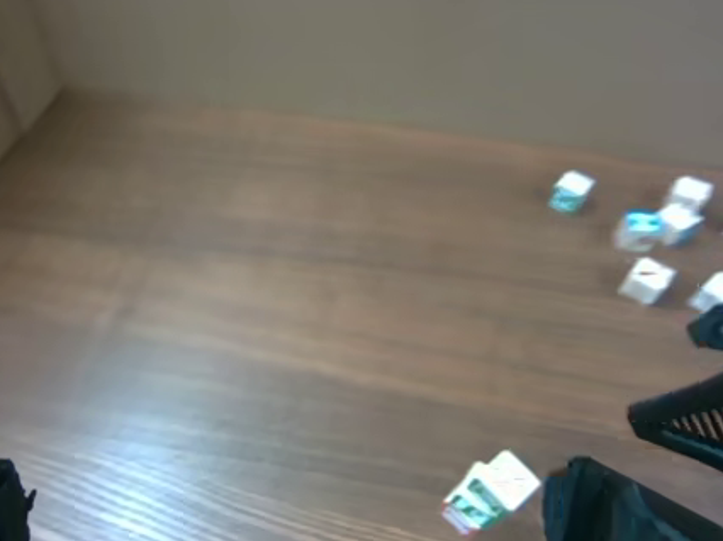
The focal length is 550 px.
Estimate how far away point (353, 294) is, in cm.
56.8
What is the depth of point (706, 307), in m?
0.54
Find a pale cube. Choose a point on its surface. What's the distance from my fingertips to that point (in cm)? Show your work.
Where the fingertips would meet: pixel (287, 489), depth: about 9.5 cm
Pale cube: pixel (572, 189), depth: about 60.7 cm
Ahead = object depth - fingertip depth = 60.7 - 9.5 = 51.2 cm
Right of the fingertips: about 31.1 cm
Down from the fingertips: about -15.1 cm
Straight-line distance = sqrt(ahead^2 + right^2 + down^2) = sqrt(51.2^2 + 31.1^2 + (-15.1)^2) = 61.8 cm
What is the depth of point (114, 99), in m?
0.79
